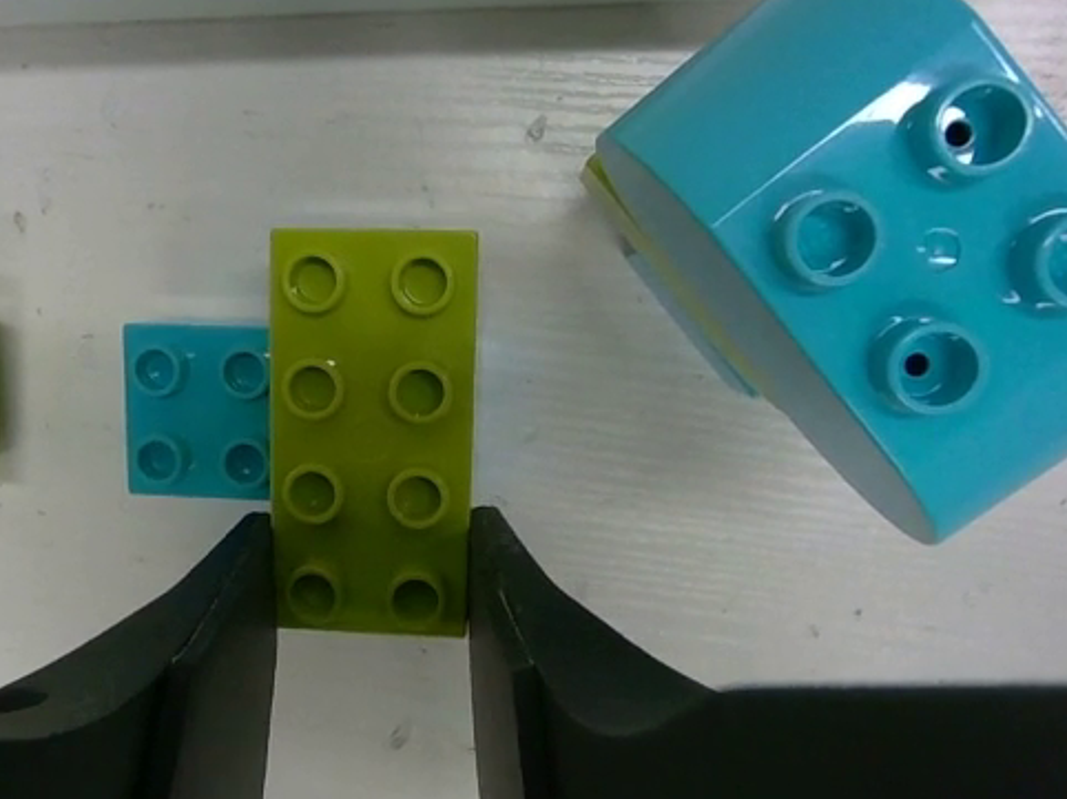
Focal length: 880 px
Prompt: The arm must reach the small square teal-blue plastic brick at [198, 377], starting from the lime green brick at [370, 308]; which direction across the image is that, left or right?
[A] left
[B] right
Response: A

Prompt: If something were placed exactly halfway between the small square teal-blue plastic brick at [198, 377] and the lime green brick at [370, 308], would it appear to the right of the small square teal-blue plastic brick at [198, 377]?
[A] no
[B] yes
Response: B

